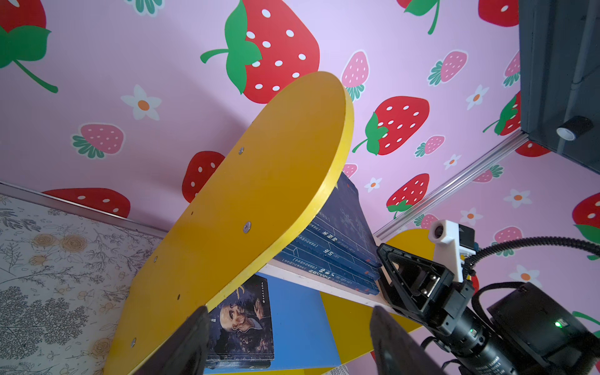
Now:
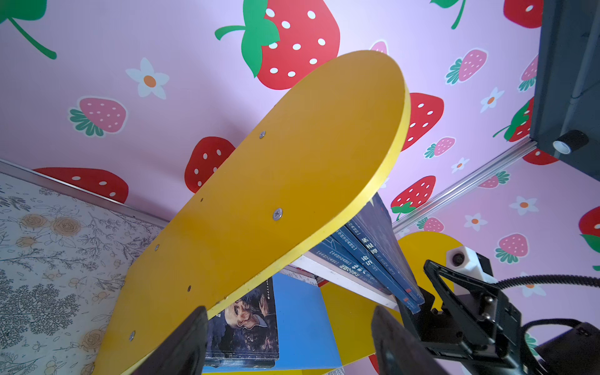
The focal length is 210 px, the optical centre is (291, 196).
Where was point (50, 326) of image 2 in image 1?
[62, 336]
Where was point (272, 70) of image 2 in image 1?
[257, 86]
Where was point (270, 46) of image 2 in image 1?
[253, 65]
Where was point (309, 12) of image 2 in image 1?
[288, 31]
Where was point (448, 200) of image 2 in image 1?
[444, 196]
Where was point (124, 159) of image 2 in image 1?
[124, 177]
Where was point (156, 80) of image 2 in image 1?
[149, 103]
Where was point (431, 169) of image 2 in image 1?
[423, 167]
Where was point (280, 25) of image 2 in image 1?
[261, 45]
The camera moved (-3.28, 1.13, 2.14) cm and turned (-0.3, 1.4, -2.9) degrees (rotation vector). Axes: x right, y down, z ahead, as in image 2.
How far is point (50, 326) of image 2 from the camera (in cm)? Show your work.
Match in image 1: (62, 336)
Lens distortion: small, but non-square pixels can throw off triangulation
Estimated depth ≈ 31.3 cm
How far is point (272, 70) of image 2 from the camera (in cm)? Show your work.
Match in image 1: (257, 86)
Lens distortion: small, but non-square pixels can throw off triangulation
Estimated depth ≈ 41.0 cm
